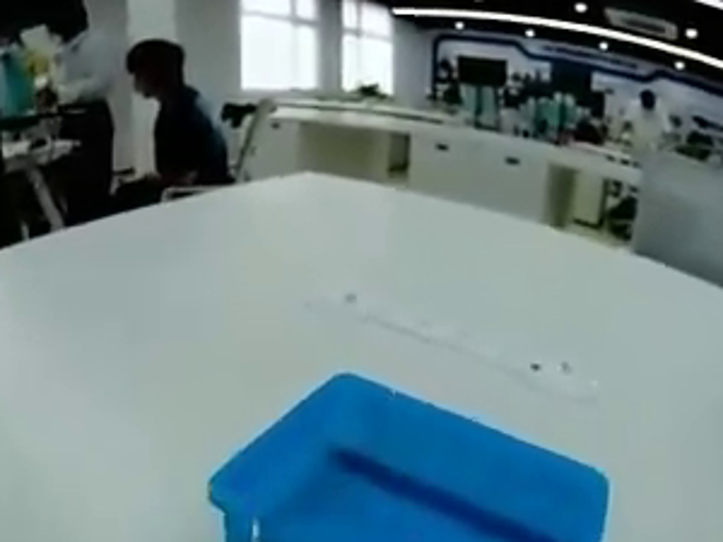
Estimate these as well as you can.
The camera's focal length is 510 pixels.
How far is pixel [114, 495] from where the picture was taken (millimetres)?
240
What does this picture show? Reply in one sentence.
A blue plastic bin sits on a white table in a bright lab or office, with people and workbenches in the background.
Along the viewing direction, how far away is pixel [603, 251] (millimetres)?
825
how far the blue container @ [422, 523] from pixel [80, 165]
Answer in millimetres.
2282
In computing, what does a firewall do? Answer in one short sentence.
A firewall monitors network traffic and blocks connections that break its security rules.
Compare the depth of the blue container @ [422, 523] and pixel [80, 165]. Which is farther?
pixel [80, 165]
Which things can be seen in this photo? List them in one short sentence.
There is a blue bin, a white table, a clear strip, people, windows, white cabinets and ceiling lights.
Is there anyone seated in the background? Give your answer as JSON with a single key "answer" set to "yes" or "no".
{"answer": "yes"}
